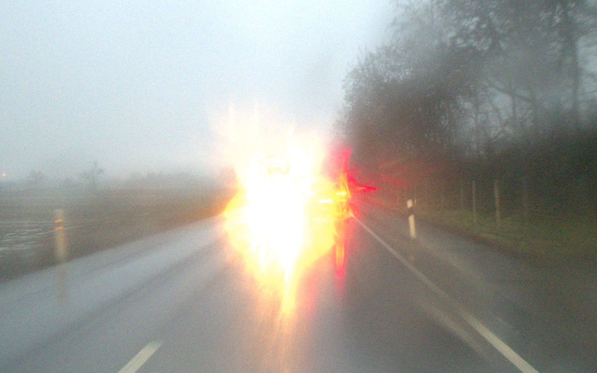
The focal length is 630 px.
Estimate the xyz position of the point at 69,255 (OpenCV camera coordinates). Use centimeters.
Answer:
(-527, 151, 1496)

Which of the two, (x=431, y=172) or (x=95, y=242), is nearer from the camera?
(x=95, y=242)

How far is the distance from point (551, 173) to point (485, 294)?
12463mm

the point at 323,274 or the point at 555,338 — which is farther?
the point at 323,274

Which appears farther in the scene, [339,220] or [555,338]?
[339,220]

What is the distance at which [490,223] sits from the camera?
23.9 metres

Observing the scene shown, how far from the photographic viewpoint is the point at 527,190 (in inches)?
917

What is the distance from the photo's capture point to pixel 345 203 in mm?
22722

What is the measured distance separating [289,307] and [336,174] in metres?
15.1

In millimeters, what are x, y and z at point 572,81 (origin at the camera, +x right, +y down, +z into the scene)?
(11064, -4030, 25107)

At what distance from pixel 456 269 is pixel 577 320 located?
13.2 feet

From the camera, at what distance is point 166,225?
27.6 meters

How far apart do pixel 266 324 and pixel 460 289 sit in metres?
3.05

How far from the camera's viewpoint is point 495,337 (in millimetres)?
6357

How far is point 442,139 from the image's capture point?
35.3 meters

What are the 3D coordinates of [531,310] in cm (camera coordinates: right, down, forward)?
(324, 165, 870)

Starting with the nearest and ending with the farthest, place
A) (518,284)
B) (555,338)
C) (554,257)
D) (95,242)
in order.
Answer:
(555,338)
(518,284)
(554,257)
(95,242)

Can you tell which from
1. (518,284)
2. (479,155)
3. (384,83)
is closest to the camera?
(518,284)

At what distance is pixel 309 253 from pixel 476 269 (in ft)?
34.9

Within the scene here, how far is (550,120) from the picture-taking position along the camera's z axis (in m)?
21.7

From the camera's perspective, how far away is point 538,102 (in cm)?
2661

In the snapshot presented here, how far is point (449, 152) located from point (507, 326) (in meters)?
29.6

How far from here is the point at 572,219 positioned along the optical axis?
19.0m
